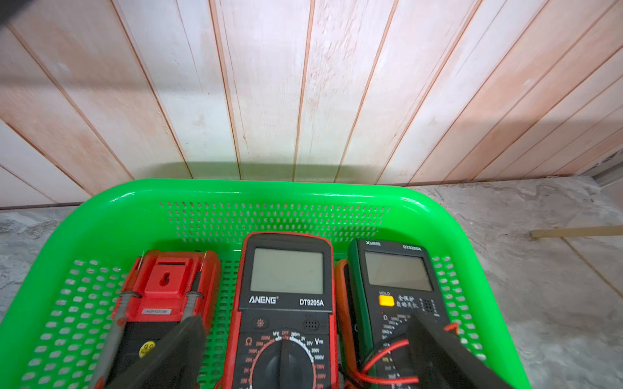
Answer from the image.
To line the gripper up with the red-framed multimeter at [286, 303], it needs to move 0.6 in left.
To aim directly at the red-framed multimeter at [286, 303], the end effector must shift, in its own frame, down.
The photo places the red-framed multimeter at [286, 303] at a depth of 7.0 in.
